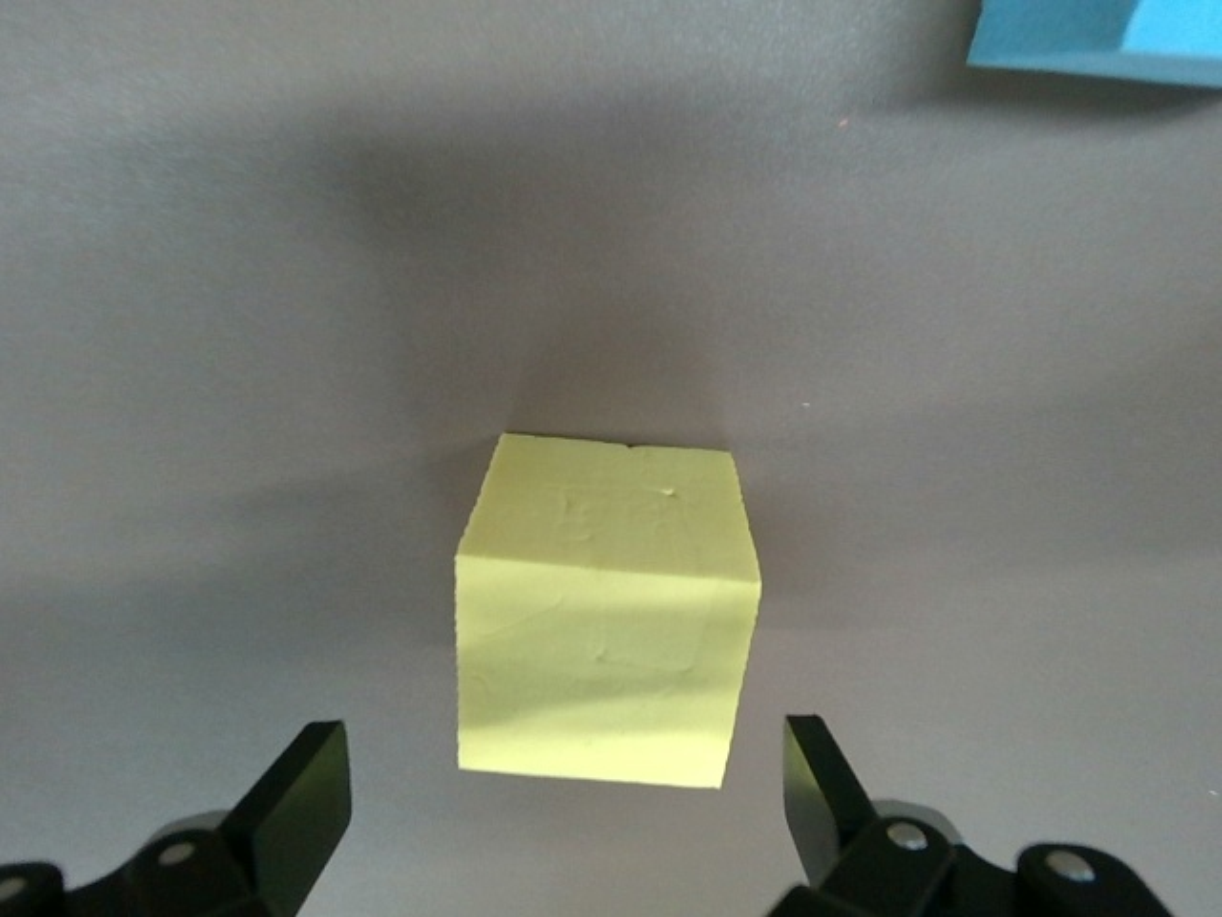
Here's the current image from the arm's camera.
Q1. Measured side to side, is the block at x=608, y=572 larger than 5 centimeters? (yes/no)
A1. yes

Q2. How far is the block at x=608, y=572 from where the picture was taken?
A2. 14.9 centimeters

